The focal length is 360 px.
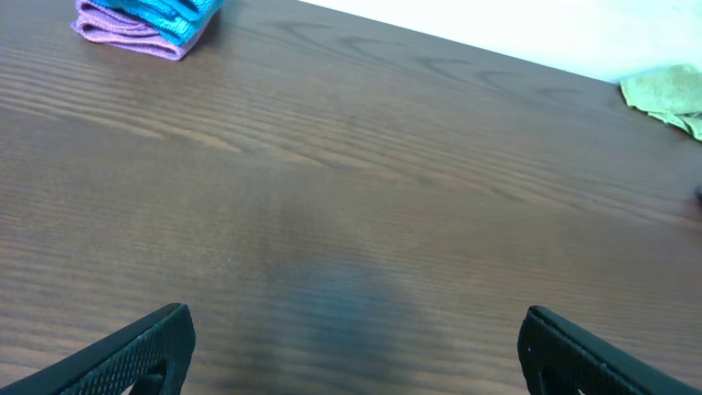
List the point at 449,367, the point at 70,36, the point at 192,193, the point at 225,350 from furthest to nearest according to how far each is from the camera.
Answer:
1. the point at 70,36
2. the point at 192,193
3. the point at 449,367
4. the point at 225,350

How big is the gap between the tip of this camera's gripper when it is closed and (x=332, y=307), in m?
0.144

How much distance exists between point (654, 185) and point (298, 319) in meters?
0.470

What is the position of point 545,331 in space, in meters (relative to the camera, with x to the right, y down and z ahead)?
(0.045, 0.031, 0.083)

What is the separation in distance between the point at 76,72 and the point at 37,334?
24.3cm

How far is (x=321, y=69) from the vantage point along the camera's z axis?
1.392 feet

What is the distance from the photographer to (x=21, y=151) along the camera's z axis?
25.2 cm

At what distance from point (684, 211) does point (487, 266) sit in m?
0.314

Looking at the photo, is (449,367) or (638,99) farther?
(638,99)

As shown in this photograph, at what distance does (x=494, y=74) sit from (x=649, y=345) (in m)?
0.402

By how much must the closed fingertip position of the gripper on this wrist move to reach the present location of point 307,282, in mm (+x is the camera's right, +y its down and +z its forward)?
(-30, 23, 146)

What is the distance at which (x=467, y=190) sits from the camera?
1.132ft

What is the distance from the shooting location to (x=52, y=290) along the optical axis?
19.9cm

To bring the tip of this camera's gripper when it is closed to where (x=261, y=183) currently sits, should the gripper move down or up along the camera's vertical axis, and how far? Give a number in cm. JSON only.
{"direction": "up", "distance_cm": 4.5}

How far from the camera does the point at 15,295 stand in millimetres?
194

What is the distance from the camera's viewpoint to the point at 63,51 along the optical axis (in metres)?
0.334

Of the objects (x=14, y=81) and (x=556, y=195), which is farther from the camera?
(x=556, y=195)

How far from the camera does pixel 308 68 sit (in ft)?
1.375

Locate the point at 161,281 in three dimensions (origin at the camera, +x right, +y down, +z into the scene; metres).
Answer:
(-0.118, 0.051, 0.218)

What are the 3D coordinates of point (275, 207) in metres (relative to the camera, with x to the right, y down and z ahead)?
(-0.060, 0.007, 0.275)

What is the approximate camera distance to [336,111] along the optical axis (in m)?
0.376

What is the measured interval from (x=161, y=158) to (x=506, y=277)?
290mm

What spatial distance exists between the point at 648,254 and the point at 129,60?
0.548m

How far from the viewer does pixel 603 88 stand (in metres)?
0.614

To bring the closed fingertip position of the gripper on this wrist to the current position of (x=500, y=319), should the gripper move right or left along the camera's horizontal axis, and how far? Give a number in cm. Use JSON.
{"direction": "right", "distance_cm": 10.8}

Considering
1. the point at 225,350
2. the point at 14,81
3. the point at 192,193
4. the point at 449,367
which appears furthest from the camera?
the point at 14,81

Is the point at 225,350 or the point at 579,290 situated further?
the point at 579,290
